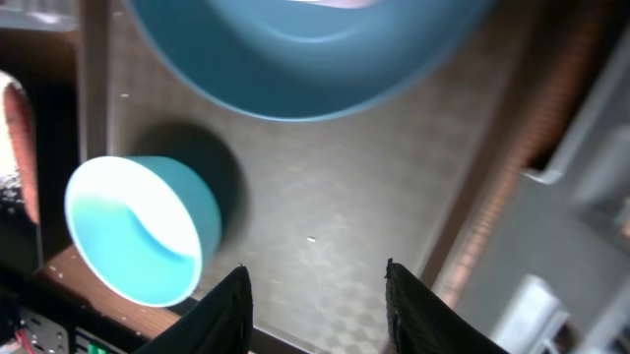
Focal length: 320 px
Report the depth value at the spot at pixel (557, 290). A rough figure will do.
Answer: 12 cm
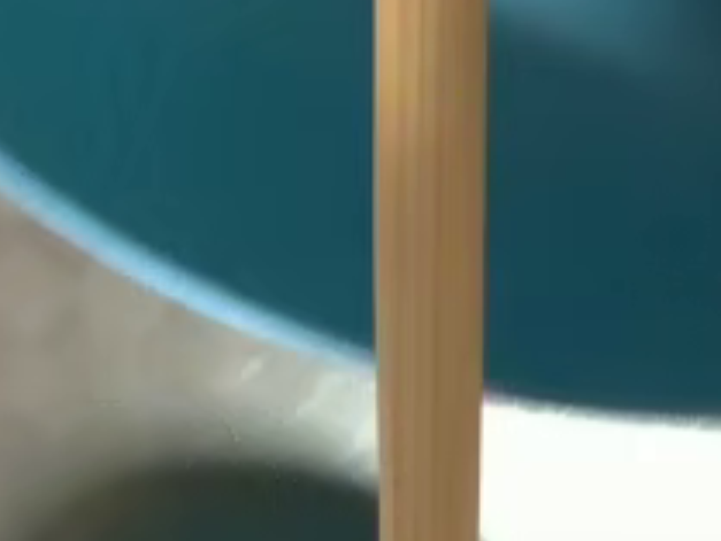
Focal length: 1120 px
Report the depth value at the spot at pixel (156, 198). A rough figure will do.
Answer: 11 cm
